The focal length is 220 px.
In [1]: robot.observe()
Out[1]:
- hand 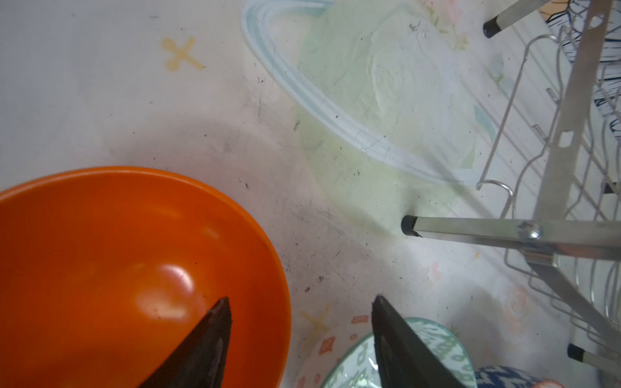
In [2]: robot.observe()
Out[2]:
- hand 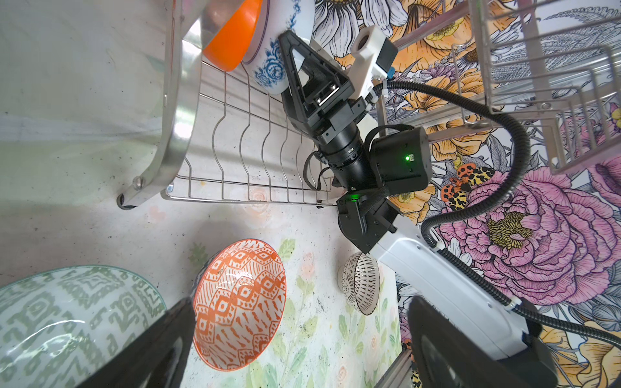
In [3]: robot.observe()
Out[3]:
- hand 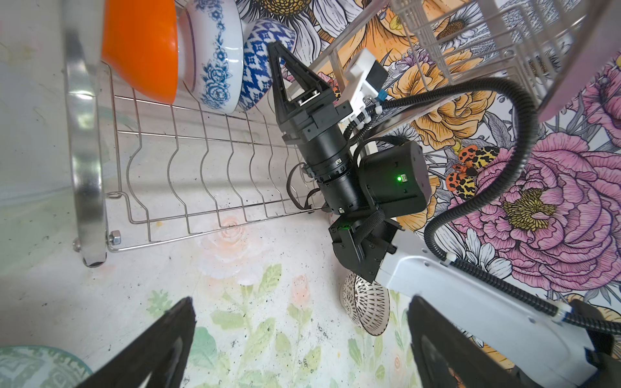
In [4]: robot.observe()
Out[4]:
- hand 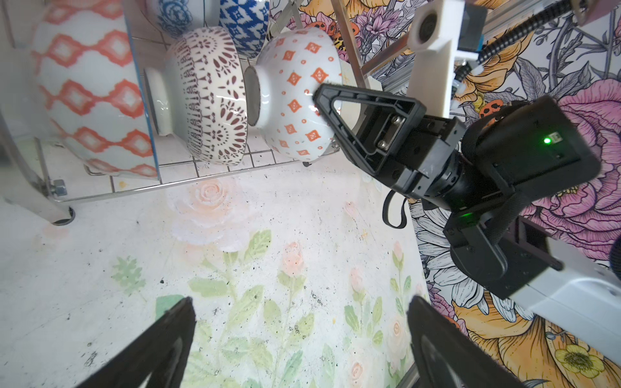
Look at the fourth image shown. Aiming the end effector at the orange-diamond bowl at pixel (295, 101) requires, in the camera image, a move up.
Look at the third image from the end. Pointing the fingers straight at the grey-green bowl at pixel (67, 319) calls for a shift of 17.7 cm left and 7.1 cm down.
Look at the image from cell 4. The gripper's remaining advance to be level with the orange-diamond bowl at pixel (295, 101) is 12.1 cm.
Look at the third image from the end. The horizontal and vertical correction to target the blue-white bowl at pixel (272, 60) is 2.9 cm left and 9.6 cm up.
